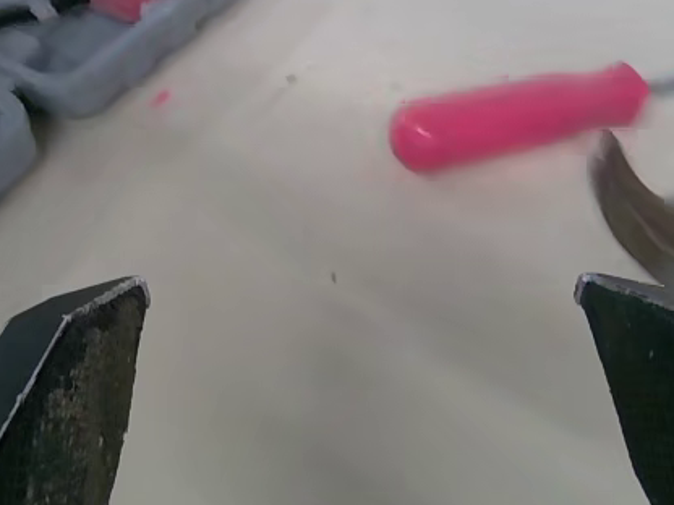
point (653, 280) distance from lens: 7.2 inches
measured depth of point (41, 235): 8.1 inches
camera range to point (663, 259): 7.4 inches
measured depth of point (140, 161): 8.8 inches
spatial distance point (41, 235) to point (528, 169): 6.5 inches
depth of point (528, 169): 8.5 inches
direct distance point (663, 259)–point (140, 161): 6.8 inches
